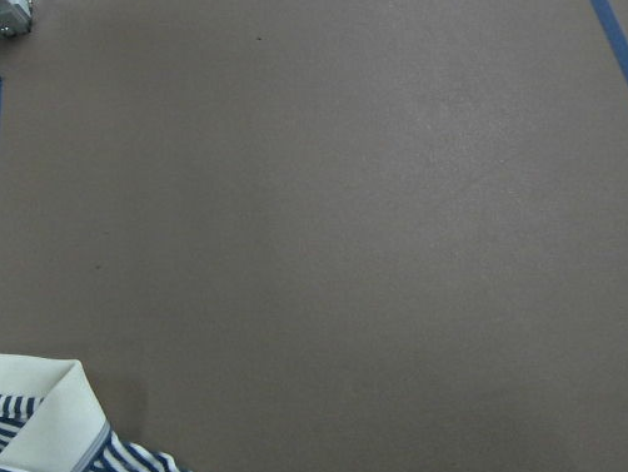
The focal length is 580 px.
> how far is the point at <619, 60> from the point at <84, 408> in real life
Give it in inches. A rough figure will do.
Looks like 14 in.
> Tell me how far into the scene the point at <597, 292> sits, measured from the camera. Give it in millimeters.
About 285 mm from the camera.
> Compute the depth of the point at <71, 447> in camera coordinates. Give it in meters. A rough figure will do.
The point at <71, 447> sits about 0.29 m away.
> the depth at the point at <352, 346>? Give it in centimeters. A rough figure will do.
30 cm from the camera.
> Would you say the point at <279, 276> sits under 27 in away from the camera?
Yes
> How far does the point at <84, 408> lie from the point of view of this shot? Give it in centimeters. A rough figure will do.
It's about 29 cm away.
